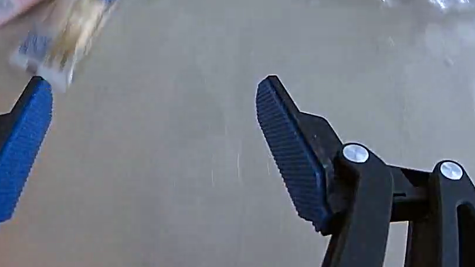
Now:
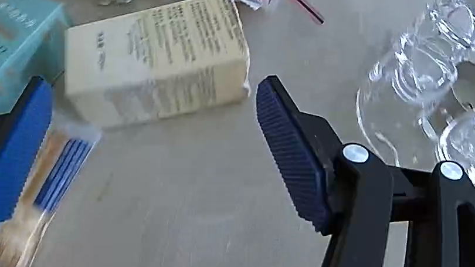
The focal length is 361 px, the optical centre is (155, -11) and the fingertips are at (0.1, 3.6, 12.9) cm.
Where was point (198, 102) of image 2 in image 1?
out of view
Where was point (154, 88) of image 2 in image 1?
out of view
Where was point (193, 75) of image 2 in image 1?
out of view
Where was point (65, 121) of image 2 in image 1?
out of view
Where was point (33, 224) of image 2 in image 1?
[95, 9]
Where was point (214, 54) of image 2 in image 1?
out of view
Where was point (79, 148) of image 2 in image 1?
out of view
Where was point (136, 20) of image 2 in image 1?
out of view
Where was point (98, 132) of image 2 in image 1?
out of view
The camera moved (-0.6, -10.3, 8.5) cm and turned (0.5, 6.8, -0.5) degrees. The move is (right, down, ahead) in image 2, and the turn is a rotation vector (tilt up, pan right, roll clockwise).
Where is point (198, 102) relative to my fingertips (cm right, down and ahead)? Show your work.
Same point in image 1: out of view, so can't triangulate
Depth ≈ 19.0 cm
Right of the camera ≈ 2.3 cm
Down from the camera ≈ 6.2 cm
From the fingertips = (right, down, depth) - fingertips = (2.3, 6.2, 19.0) - (0.1, 3.6, 12.9) = (2.2, 2.6, 6.1) cm
If I closed now, would that point be between the fingertips? no
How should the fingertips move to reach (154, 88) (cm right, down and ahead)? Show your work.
Same point in image 1: out of view, so can't triangulate
Depth ≈ 17.6 cm
Right of the camera ≈ -0.1 cm
Down from the camera ≈ 5.0 cm
From the fingertips = (right, down, depth) - fingertips = (-0.1, 5.0, 17.6) - (0.1, 3.6, 12.9) = (-0.2, 1.4, 4.7) cm
If I closed now, would that point be between the fingertips? no
